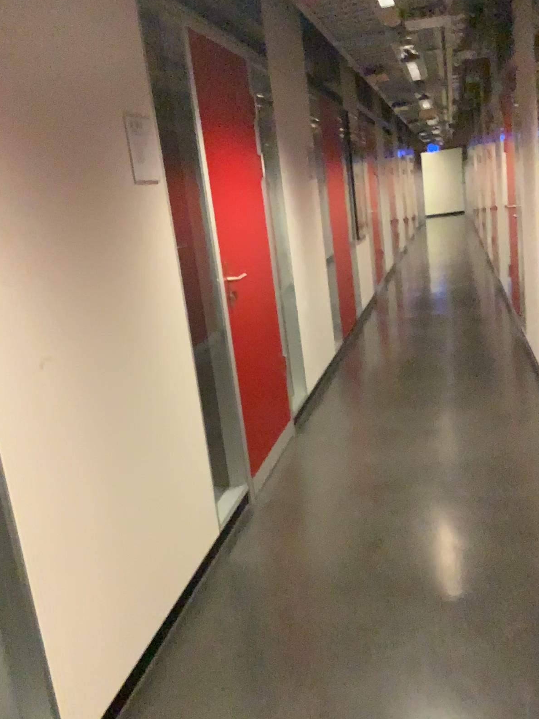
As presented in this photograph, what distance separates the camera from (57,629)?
70.6 inches

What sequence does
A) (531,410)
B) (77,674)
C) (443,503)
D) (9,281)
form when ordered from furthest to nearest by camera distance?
(531,410)
(443,503)
(77,674)
(9,281)

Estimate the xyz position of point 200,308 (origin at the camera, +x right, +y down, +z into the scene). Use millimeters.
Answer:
(-296, -219, 3150)

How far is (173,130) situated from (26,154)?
4.29 ft

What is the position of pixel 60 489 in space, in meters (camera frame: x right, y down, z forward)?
(-0.54, 0.33, 1.87)

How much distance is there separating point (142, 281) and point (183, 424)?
1.86ft

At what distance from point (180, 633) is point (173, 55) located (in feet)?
7.32

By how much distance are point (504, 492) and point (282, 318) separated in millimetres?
1743

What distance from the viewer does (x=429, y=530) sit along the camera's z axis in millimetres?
2946

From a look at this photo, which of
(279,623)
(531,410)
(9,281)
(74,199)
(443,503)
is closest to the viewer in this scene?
(9,281)

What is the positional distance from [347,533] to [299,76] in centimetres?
333

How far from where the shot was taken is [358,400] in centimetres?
481

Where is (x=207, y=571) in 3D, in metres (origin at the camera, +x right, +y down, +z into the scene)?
(-0.24, 0.83, 2.84)

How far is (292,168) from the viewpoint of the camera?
477 cm

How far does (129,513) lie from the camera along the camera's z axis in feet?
7.28

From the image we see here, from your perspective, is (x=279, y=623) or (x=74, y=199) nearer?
(x=74, y=199)

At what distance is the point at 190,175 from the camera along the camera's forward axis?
315 cm

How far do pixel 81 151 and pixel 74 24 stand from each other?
1.17ft

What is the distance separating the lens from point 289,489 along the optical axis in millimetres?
3575

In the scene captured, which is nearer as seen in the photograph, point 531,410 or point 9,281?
point 9,281

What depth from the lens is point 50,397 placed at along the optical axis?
1.86 m

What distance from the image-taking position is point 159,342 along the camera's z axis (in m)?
2.53

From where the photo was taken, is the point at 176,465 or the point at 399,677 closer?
the point at 399,677
